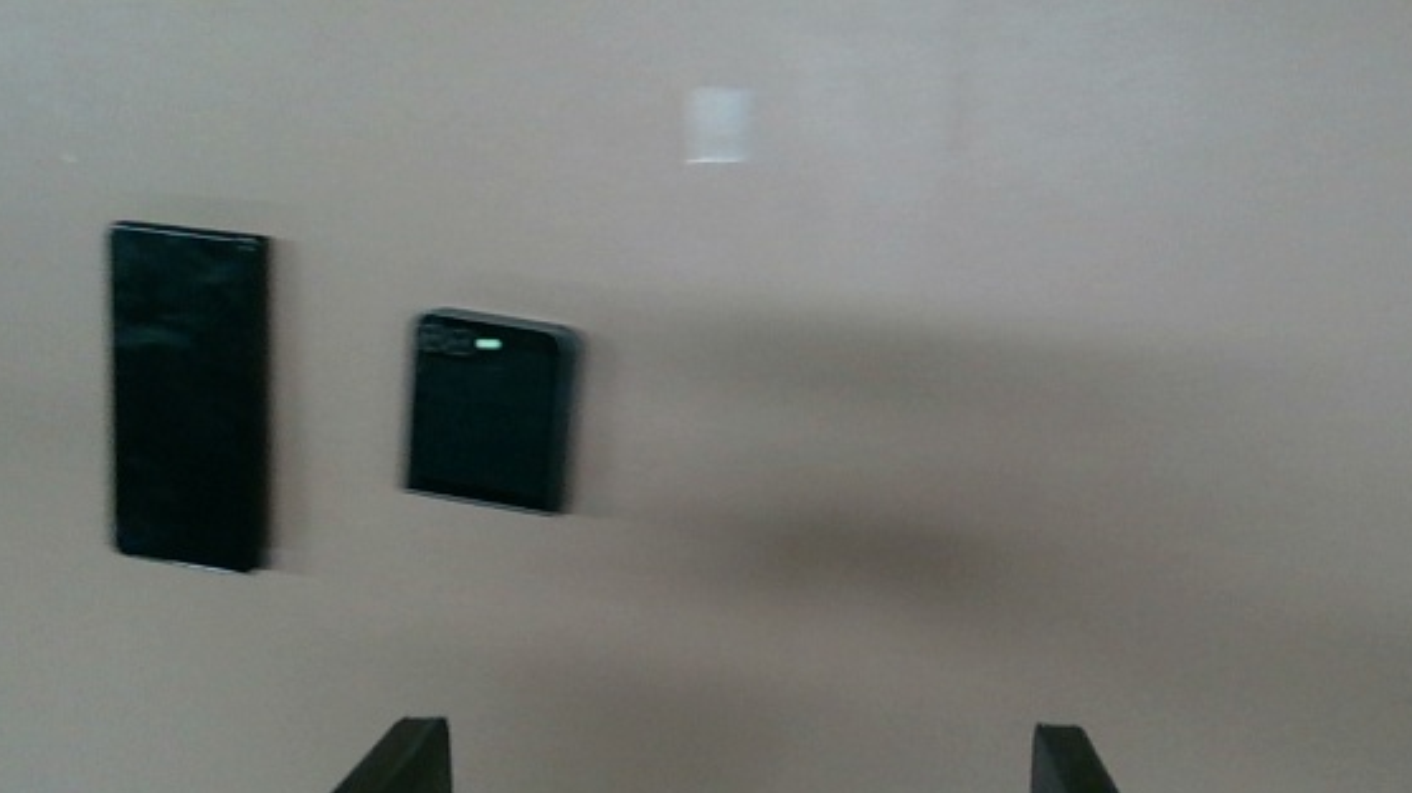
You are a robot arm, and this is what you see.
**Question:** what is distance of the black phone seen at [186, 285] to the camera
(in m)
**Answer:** Around 0.433 meters.

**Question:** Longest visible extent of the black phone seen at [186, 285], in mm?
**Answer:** I'd put the black phone seen at [186, 285] at 156 millimeters.

